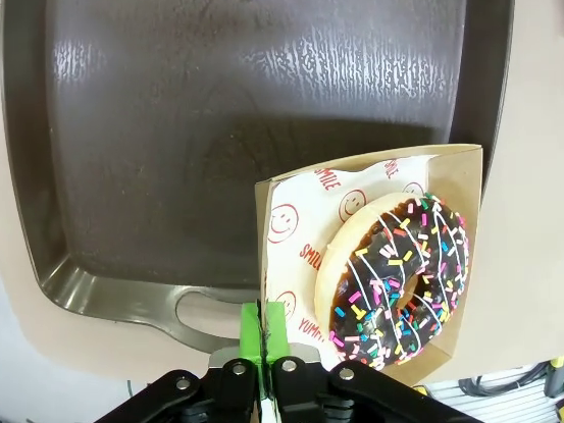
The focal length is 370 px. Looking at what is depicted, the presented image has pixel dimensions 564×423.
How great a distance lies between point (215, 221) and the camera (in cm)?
22.9

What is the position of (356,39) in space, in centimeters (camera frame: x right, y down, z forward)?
(4.1, -9.5, 18.6)

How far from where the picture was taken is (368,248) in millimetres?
158

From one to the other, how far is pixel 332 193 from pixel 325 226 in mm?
15

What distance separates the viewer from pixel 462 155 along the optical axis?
0.181 meters

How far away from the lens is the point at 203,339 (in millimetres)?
233

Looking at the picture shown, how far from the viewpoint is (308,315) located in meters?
0.167

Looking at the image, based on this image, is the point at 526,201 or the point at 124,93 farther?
the point at 526,201

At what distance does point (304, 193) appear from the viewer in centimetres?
15.0

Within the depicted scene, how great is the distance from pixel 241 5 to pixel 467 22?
13.3cm

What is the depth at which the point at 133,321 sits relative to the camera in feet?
0.760

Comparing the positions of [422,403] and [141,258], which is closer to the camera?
[422,403]

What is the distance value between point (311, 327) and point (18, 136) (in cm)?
19.8

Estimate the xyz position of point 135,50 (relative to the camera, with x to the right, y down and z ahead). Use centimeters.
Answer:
(-8.2, -9.0, 18.2)

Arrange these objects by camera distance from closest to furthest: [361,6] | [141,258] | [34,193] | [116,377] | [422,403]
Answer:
[422,403] < [361,6] < [34,193] < [141,258] < [116,377]

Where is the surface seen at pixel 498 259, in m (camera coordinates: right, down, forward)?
(0.173, 0.038, 0.260)

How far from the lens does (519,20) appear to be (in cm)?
18.5

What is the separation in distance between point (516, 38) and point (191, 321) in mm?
294

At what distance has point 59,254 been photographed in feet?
0.752

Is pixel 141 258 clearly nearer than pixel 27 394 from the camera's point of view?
Yes

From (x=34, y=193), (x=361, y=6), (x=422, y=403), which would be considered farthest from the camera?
(x=34, y=193)

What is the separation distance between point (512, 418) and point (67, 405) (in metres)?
1.804

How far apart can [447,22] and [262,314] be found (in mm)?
188
